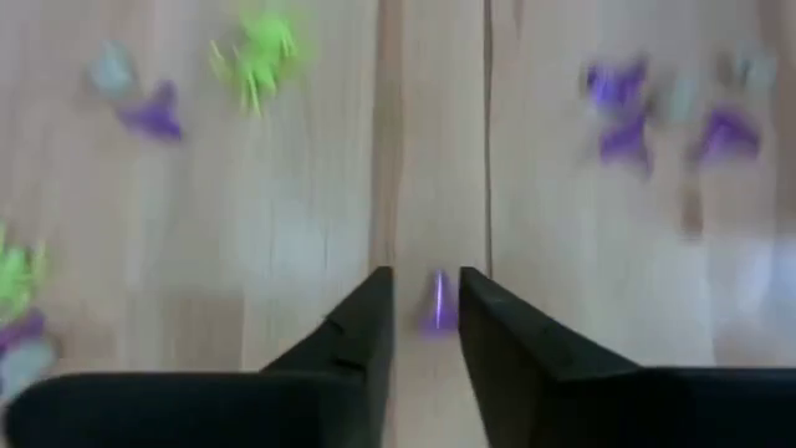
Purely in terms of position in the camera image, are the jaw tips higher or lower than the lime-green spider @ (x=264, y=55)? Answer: Lower.
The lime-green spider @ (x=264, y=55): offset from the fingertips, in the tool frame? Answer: 6.0 cm to the left, then 6.1 cm up, then 6.7 cm forward.
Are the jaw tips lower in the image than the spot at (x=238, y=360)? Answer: No.
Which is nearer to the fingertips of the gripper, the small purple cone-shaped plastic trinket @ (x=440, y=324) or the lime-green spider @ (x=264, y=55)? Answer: The small purple cone-shaped plastic trinket.
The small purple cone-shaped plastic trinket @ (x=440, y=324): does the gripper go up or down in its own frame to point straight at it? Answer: Down.
